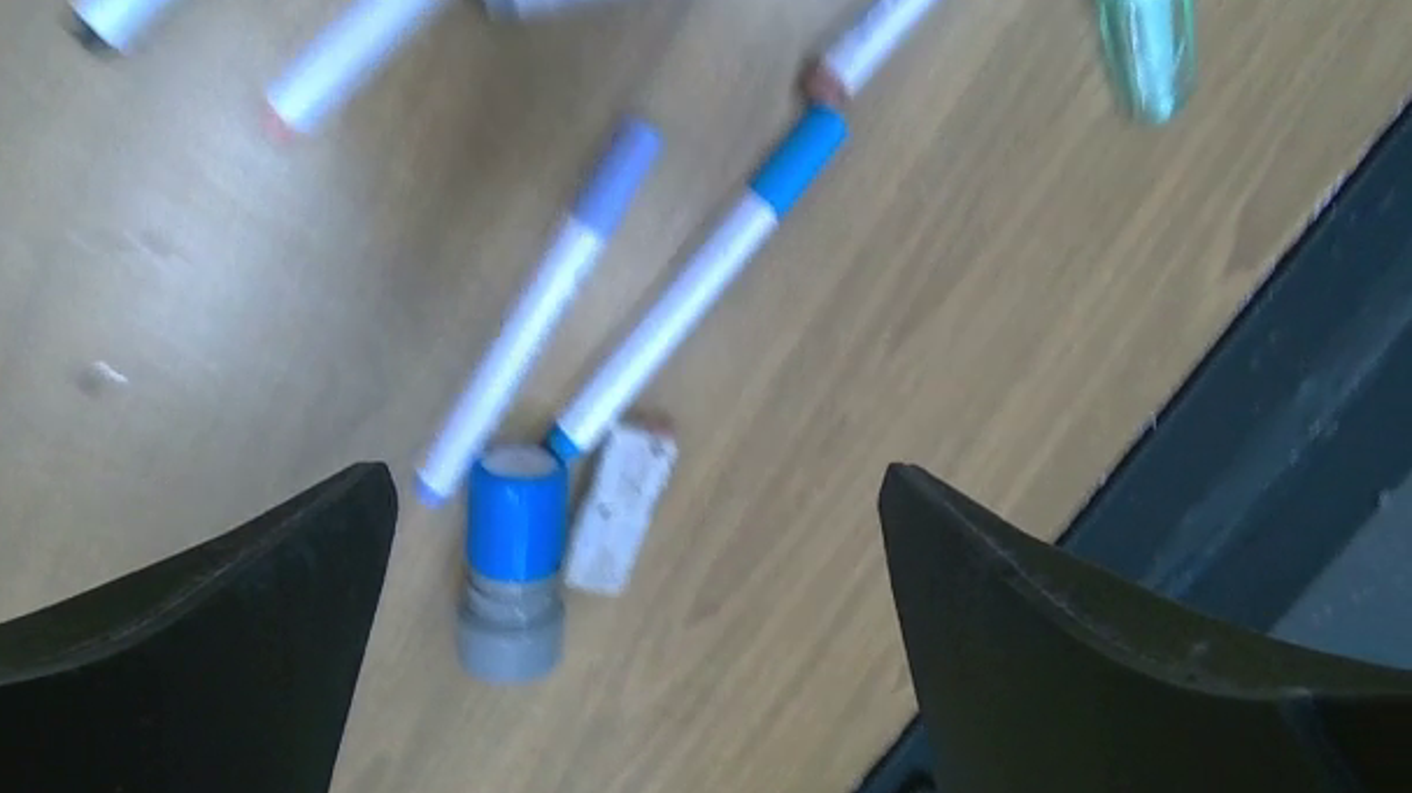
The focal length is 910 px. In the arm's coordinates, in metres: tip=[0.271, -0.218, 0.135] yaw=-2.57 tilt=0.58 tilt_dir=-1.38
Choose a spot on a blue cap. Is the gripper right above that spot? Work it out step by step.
Blue cap: at (519, 482)
Going straight down, the gripper lands at: (558, 307)
Offset right in the picture ~ -0.014 m
Offset up in the picture ~ -0.044 m
Picture right, in the arm's axes = (cos(yaw), sin(yaw)) = (cos(-2.57), sin(-2.57)) = (-0.841, -0.541)
Picture up, in the arm's axes = (-sin(yaw), cos(yaw)) = (0.541, -0.841)
Move = offset right * picture right + offset up * picture up = -0.014 * (-0.841, -0.541) + (-0.044) * (0.541, -0.841) = (-0.012, 0.045) m
Target = tip + move = (0.271, -0.218) + (-0.012, 0.045) = (0.259, -0.173) m
Distance to move = sqrt((-0.012)**2 + 0.045**2) = 0.047 m
Lined up (within 0.02 m)? 0.047 >= 0.02, so no
